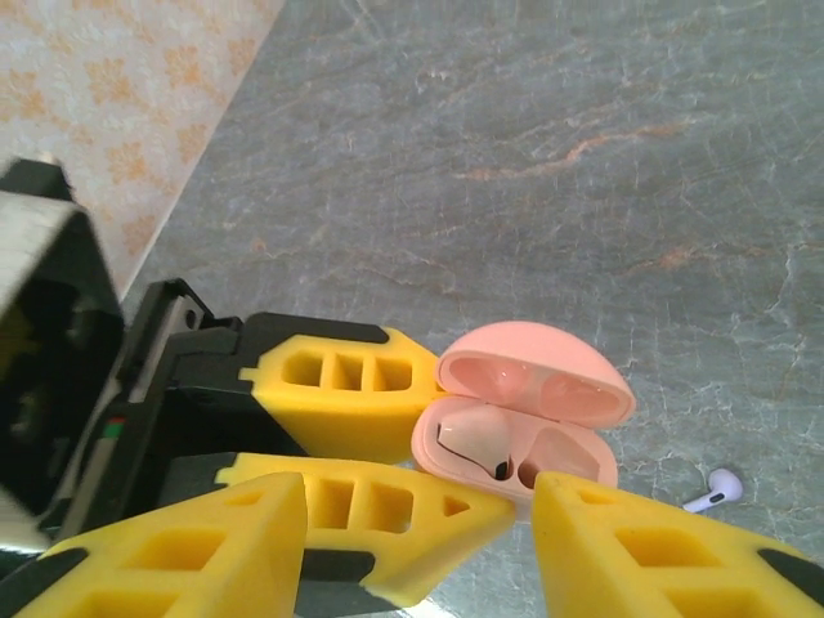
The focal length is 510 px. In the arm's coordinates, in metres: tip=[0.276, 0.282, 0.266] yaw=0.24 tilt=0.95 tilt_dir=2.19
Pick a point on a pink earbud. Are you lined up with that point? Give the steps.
Pink earbud: pixel (473, 434)
Where the gripper would land if it went straight down: (468, 497)
Offset right in the picture ≈ 0.002 m
Offset up in the picture ≈ 0.014 m
Picture right, in the arm's axes = (cos(yaw), sin(yaw)) = (cos(0.24), sin(0.24)) = (0.971, 0.238)
Picture up, in the arm's axes = (-sin(yaw), cos(yaw)) = (-0.238, 0.971)
Move = offset right * picture right + offset up * picture up = 0.002 * (0.971, 0.238) + 0.014 * (-0.238, 0.971) = (-0.001, 0.014) m
Target = tip + move = (0.276, 0.282) + (-0.001, 0.014) = (0.275, 0.296) m
Length of the move = sqrt((-0.001)^2 + 0.014^2) = 0.014 m
Lined up (within 0.02 m)? 0.014 < 0.02, so yes
